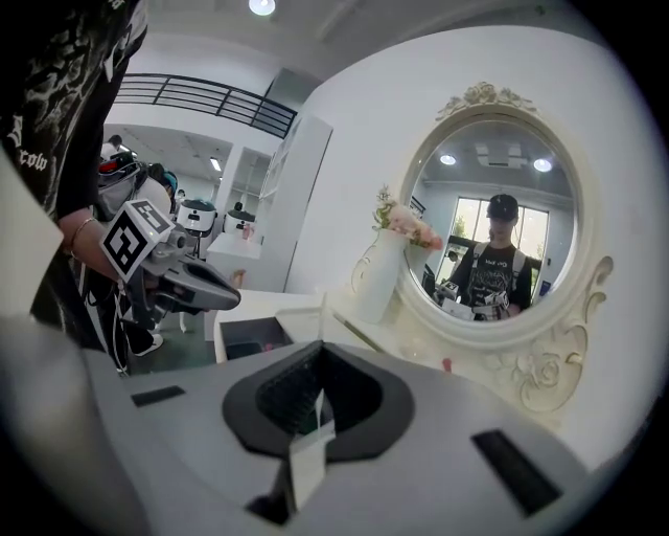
[request] At what distance from the camera does the spot at column 320, row 230 appear? Measure in centimetres.
[reply] 86.9 centimeters
[request] At what distance from the camera does the spot at column 281, row 303 appear? Measure in centimetres.
[reply] 54.6 centimeters
[request] At what distance from the camera does the spot at column 310, row 192 appear? Measure in centimetres.
[reply] 108.8 centimeters
[request] At what distance from the camera does the spot at column 384, row 339 appear? Measure in centimetres.
[reply] 32.7 centimeters
[request] At what distance from the camera does the spot at column 308, row 215 appear? Measure in centimetres.
[reply] 105.8 centimeters
[request] At what distance from the camera does the spot at column 281, row 316 appear? Measure in centimetres.
[reply] 33.0 centimeters
[request] how far is it the spot at column 320, row 230 to the spot at column 286, row 269
Measure in centimetres.
[reply] 47.9 centimeters
[request] Distance of the spot at column 286, row 269 from the lens? Measure in centimetres.
[reply] 119.2 centimeters
